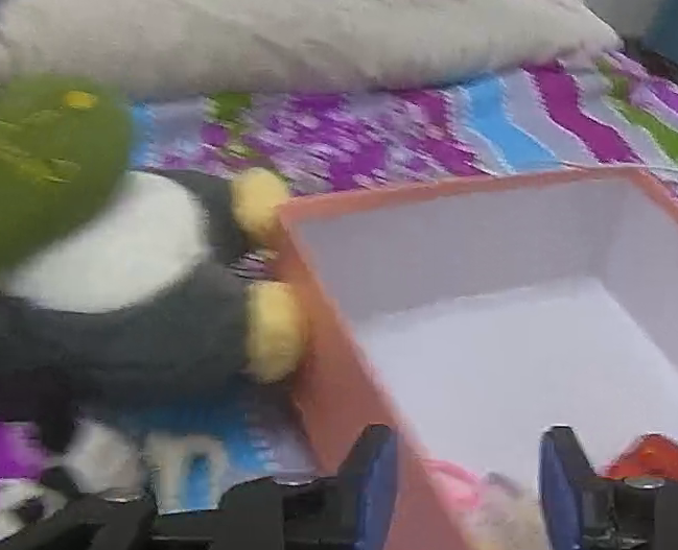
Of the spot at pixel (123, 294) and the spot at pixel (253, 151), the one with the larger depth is the spot at pixel (253, 151).
